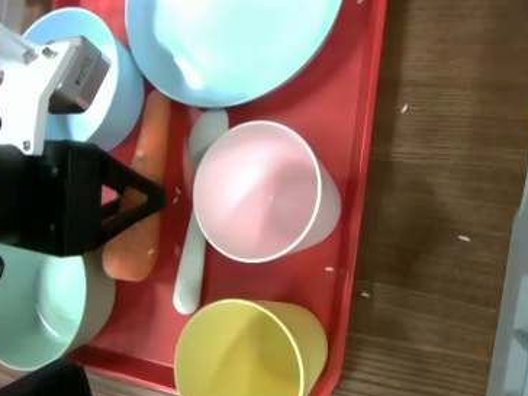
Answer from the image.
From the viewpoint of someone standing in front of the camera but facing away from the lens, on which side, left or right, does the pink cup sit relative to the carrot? Right
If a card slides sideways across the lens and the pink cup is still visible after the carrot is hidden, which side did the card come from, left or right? Left
